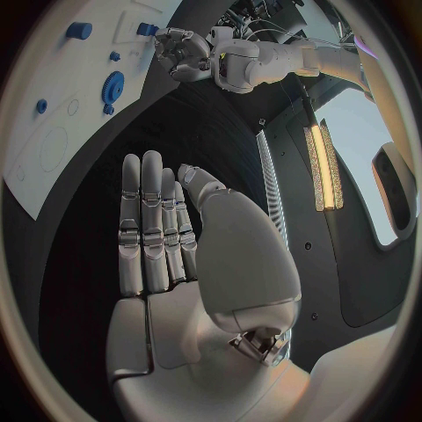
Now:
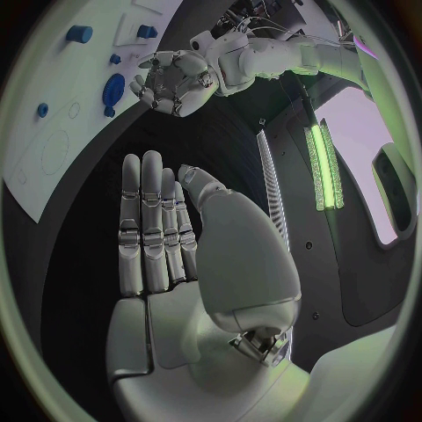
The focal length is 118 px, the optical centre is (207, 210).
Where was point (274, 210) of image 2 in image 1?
[273, 209]
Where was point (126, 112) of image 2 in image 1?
[125, 110]
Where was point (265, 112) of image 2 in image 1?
[265, 113]
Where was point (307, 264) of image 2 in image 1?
[306, 264]
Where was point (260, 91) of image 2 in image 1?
[261, 92]
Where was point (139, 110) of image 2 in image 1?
[139, 108]
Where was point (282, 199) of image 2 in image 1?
[281, 198]
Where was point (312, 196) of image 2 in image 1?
[311, 196]
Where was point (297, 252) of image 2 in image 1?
[296, 252]
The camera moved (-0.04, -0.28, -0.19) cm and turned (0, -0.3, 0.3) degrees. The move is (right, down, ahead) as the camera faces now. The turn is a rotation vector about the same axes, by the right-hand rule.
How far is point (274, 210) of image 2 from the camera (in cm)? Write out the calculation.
Same point in image 1: (273, 209)
Lens distortion: too large to triangulate
Depth by eye ≈ 192.6 cm
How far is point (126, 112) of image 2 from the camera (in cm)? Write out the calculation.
Same point in image 1: (125, 110)
Lens distortion: too large to triangulate
Depth by eye ≈ 27.1 cm
